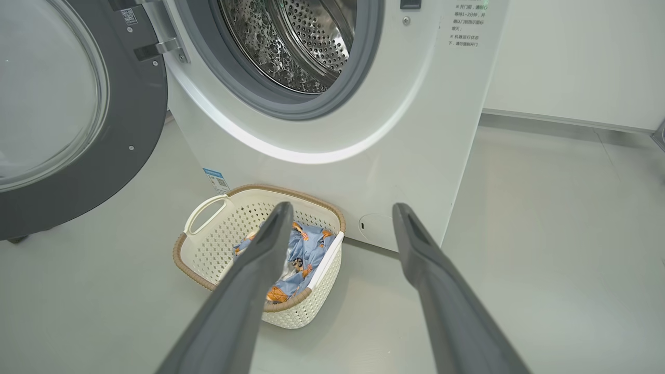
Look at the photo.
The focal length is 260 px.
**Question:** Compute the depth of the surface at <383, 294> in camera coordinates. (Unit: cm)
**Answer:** 47

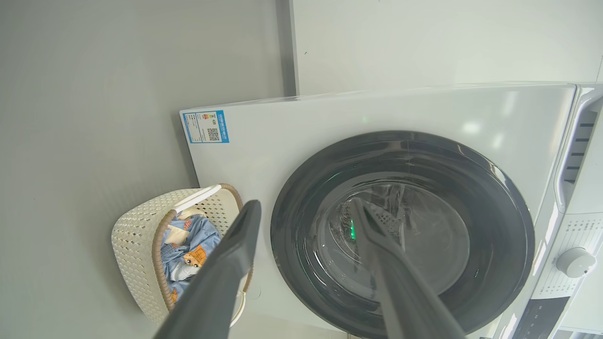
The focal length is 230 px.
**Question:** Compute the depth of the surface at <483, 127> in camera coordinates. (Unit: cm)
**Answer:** 30

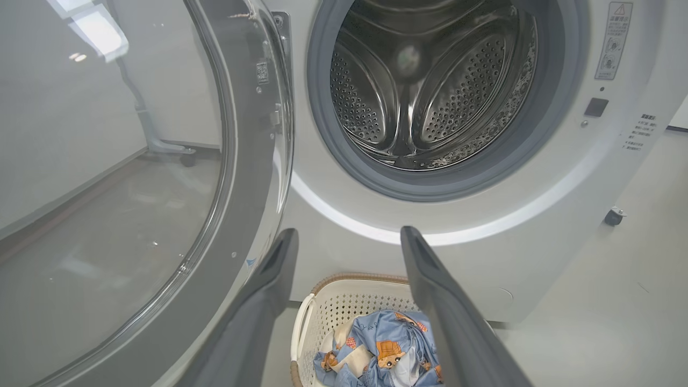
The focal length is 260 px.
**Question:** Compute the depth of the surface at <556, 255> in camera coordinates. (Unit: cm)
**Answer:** 40

